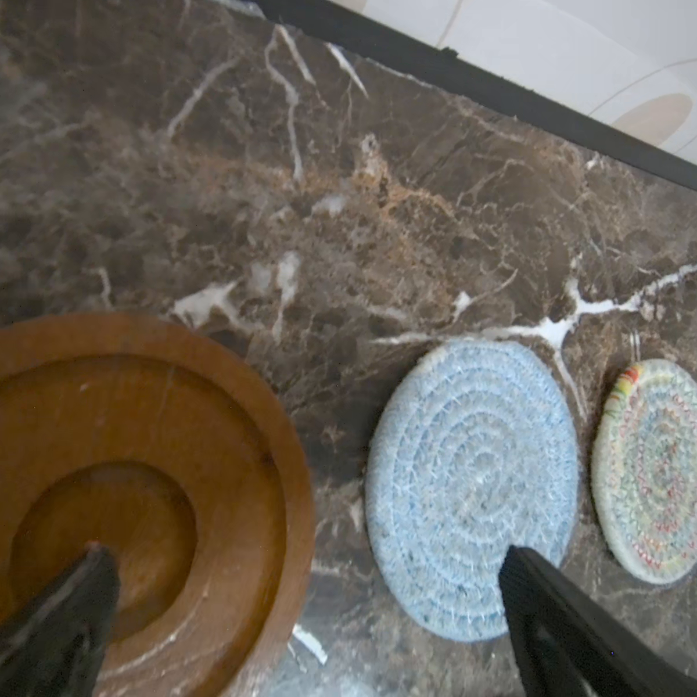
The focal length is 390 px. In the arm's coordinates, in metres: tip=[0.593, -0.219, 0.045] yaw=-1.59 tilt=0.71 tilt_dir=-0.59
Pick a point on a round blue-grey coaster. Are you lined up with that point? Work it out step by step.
Round blue-grey coaster: pixel (471, 477)
Going straight down, the gripper lands at: (277, 547)
Error right in the image ≈ 0.080 m
Error up in the image ≈ 0.012 m
Image right, in the arm's axes = (cos(yaw), sin(yaw)) = (cos(-1.59), sin(-1.59)) = (-0.019, -1.000)
Image up, in the arm's axes = (-sin(yaw), cos(yaw)) = (1.000, -0.019)
Move = error right × image right + error up × image up = 0.080 × (-0.019, -1.000) + 0.012 × (1.000, -0.019) = (0.010, -0.080) m
Target = tip + move = (0.593, -0.219) + (0.010, -0.080) = (0.603, -0.299) m
Distance to move = √(0.010² + (-0.080)²) = 0.081 m
Lined up (within 0.02 m)? 0.081 ≥ 0.02, so no
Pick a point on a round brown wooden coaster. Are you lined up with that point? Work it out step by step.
Round brown wooden coaster: pixel (80, 429)
Going straight down, the gripper lands at: (277, 547)
Error right in the image ≈ -0.051 m
Error up in the image ≈ 0.033 m
Image right, in the arm's axes = (cos(yaw), sin(yaw)) = (cos(-1.59), sin(-1.59)) = (-0.019, -1.000)
Image up, in the arm's axes = (-sin(yaw), cos(yaw)) = (1.000, -0.019)
Move = error right × image right + error up × image up = -0.051 × (-0.019, -1.000) + 0.033 × (1.000, -0.019) = (0.034, 0.050) m
Target = tip + move = (0.593, -0.219) + (0.034, 0.050) = (0.627, -0.169) m
Distance to move = √(0.034² + 0.050²) = 0.060 m
Lined up (within 0.02 m)? 0.060 ≥ 0.02, so no
